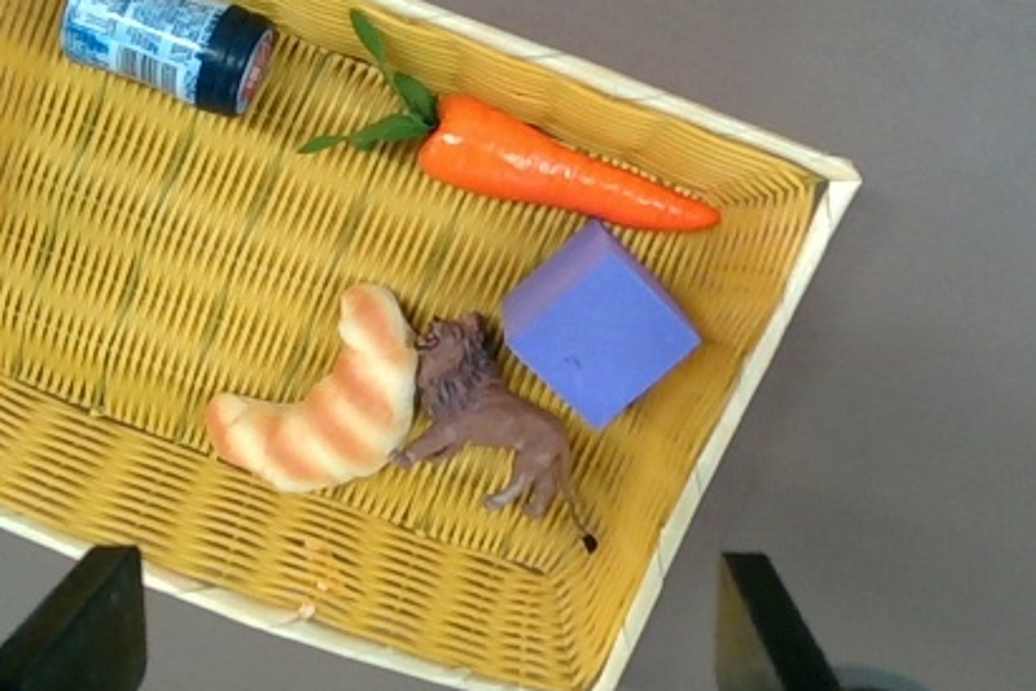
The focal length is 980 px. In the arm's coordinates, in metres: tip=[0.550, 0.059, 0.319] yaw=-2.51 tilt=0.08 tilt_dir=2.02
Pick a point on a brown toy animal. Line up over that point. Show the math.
Brown toy animal: at (467, 402)
Going straight down, the gripper lands at: (485, 214)
Error right in the picture ≈ -0.010 m
Error up in the picture ≈ -0.085 m
Picture right, in the arm's axes = (cos(yaw), sin(yaw)) = (cos(-2.51), sin(-2.51)) = (-0.807, -0.590)
Picture up, in the arm's axes = (-sin(yaw), cos(yaw)) = (0.590, -0.807)
Move = error right × picture right + error up × picture up = -0.010 × (-0.807, -0.590) + (-0.085) × (0.590, -0.807) = (-0.042, 0.074) m
Target = tip + move = (0.550, 0.059) + (-0.042, 0.074) = (0.508, 0.133) m
Length of the move = √((-0.042)² + 0.074²) = 0.085 m
Lined up before moving (within 0.02 m)? 0.085 ≥ 0.02, so no
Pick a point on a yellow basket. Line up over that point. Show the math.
Yellow basket: at (92, 253)
Going straight down, the gripper lands at: (485, 214)
Error right in the picture ≈ -0.196 m
Error up in the picture ≈ -0.018 m
Picture right, in the arm's axes = (cos(yaw), sin(yaw)) = (cos(-2.51), sin(-2.51)) = (-0.807, -0.590)
Picture up, in the arm's axes = (-sin(yaw), cos(yaw)) = (0.590, -0.807)
Move = error right × picture right + error up × picture up = -0.196 × (-0.807, -0.590) + (-0.018) × (0.590, -0.807) = (0.148, 0.130) m
Target = tip + move = (0.550, 0.059) + (0.148, 0.130) = (0.698, 0.189) m
Length of the move = √(0.148² + 0.130²) = 0.197 m
Lined up before moving (within 0.02 m)? 0.197 ≥ 0.02, so no
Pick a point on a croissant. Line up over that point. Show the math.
Croissant: at (328, 440)
Going straight down, the gripper lands at: (485, 214)
Error right in the picture ≈ -0.076 m
Error up in the picture ≈ -0.102 m
Picture right, in the arm's axes = (cos(yaw), sin(yaw)) = (cos(-2.51), sin(-2.51)) = (-0.807, -0.590)
Picture up, in the arm's axes = (-sin(yaw), cos(yaw)) = (0.590, -0.807)
Move = error right × picture right + error up × picture up = -0.076 × (-0.807, -0.590) + (-0.102) × (0.590, -0.807) = (0.001, 0.127) m
Target = tip + move = (0.550, 0.059) + (0.001, 0.127) = (0.551, 0.186) m
Length of the move = √(0.001² + 0.127²) = 0.127 m
Lined up before moving (within 0.02 m)? 0.127 ≥ 0.02, so no
